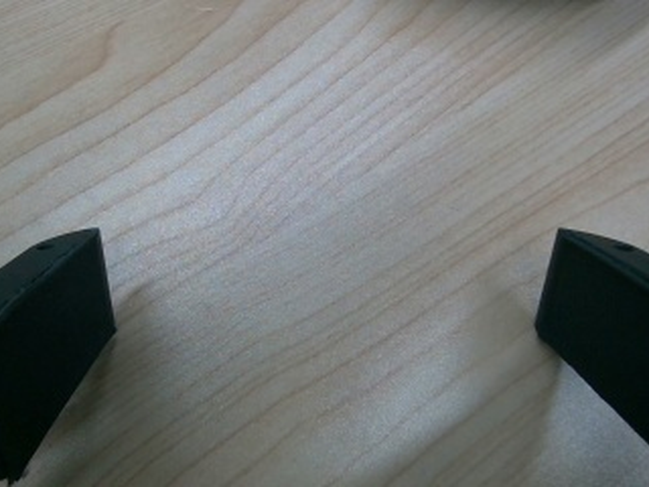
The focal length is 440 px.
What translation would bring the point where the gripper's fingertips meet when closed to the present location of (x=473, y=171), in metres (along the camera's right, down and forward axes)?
(0.038, -0.026, 0.004)

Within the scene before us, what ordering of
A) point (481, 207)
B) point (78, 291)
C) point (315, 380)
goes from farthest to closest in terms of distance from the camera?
point (481, 207) > point (315, 380) > point (78, 291)

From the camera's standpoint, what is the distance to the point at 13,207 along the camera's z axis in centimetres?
10.3

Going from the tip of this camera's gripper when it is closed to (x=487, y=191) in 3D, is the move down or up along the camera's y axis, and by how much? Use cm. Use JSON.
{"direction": "up", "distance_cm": 2.1}

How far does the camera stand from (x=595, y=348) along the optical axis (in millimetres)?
77

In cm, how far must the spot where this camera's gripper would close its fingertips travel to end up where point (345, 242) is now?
1.2

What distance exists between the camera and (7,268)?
66 mm

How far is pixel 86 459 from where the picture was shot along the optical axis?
3.26 inches

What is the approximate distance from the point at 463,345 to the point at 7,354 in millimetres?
85

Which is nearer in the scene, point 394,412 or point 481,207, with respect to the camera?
point 394,412

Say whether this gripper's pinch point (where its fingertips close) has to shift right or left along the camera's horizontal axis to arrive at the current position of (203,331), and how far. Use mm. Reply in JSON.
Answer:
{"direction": "left", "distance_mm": 27}

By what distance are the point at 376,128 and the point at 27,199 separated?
3.62 inches

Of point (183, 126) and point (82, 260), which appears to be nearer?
point (82, 260)

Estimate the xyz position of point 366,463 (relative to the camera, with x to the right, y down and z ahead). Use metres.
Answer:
(0.008, 0.043, 0.087)

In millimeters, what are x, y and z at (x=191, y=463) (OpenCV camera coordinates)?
(-26, 43, 84)

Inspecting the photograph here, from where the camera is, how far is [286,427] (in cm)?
8.9

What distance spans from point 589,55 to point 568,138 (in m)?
0.03

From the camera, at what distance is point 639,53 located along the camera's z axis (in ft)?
0.46

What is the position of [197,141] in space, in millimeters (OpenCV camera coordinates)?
(-34, -27, 115)

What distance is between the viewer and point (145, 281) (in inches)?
3.87

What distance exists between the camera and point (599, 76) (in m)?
0.13

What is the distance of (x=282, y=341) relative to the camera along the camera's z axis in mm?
96

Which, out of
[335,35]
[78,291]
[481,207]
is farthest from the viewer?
[335,35]

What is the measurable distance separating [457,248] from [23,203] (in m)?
0.11

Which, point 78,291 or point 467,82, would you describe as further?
point 467,82

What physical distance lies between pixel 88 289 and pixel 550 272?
8.5 centimetres
